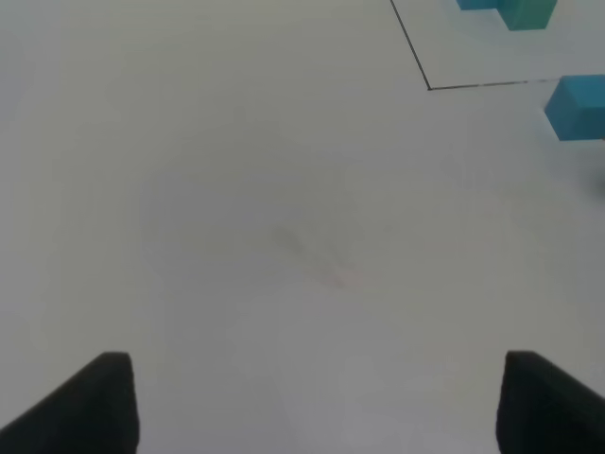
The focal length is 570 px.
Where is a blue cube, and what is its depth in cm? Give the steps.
Pixel: (579, 107)
Opposite edges: (574, 76), (574, 140)
Span in the image = 140 - 76 = 64 px
Actual span: about 5.5 cm
Depth = focal length * actual span / span in the image = 570 * 5.5 / 64 = 49.0 cm
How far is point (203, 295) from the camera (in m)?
0.384
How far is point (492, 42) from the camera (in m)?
0.586
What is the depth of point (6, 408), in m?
0.331
